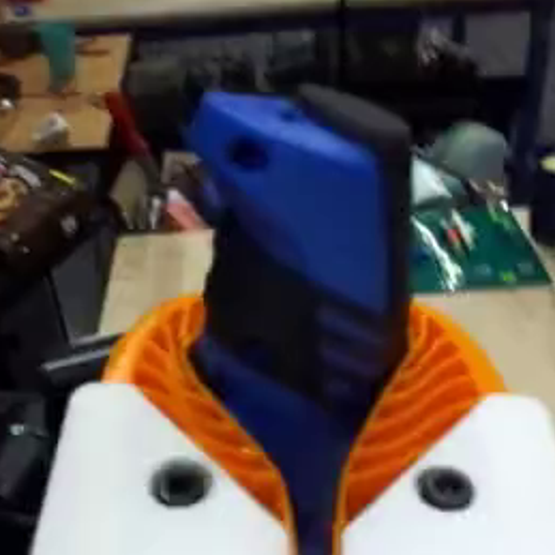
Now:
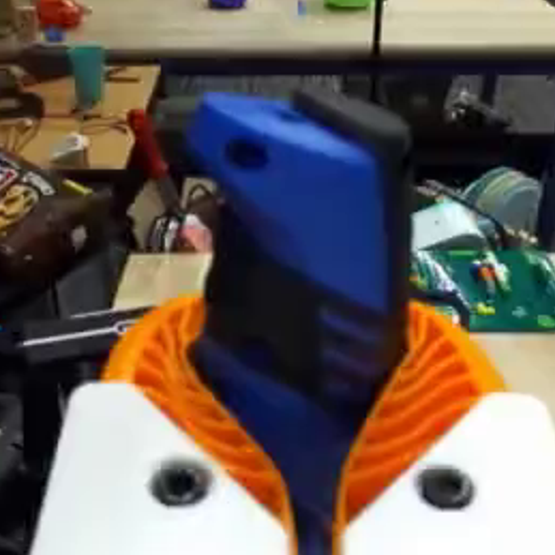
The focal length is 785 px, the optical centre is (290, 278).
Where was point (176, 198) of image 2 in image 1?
[157, 174]
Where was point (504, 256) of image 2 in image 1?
[470, 214]
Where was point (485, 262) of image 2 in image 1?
[452, 223]
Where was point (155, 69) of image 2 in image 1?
[125, 39]
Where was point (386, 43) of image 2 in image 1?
out of view
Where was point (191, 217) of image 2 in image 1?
[174, 193]
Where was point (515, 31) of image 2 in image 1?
out of view
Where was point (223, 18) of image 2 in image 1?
out of view
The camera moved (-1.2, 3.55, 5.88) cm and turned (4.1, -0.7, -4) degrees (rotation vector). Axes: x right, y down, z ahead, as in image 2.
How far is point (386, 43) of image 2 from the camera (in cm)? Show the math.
Match in image 1: out of view, so can't triangulate
Depth ~ 213.5 cm
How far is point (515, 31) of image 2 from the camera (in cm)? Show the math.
Match in image 1: out of view, so can't triangulate
Depth ~ 224.2 cm
